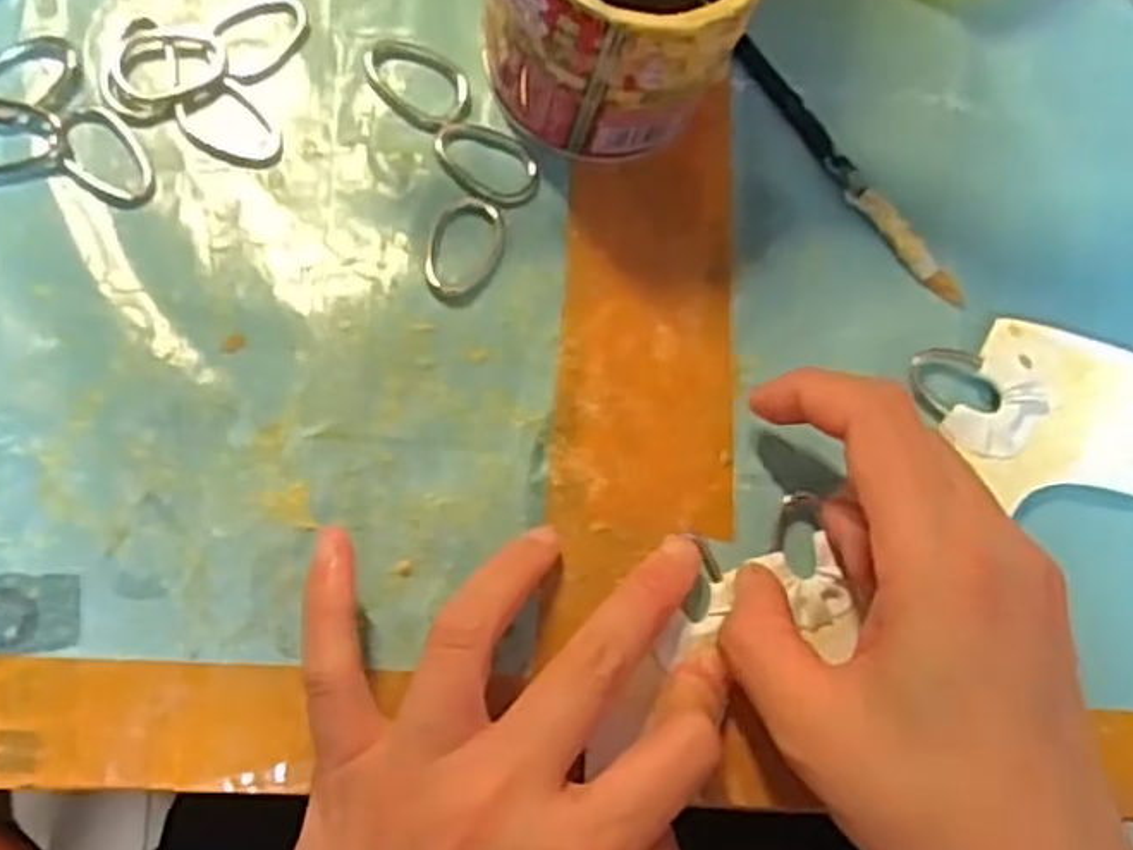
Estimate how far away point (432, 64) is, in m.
0.30
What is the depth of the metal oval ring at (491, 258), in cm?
29.6
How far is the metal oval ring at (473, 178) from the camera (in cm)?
30.1
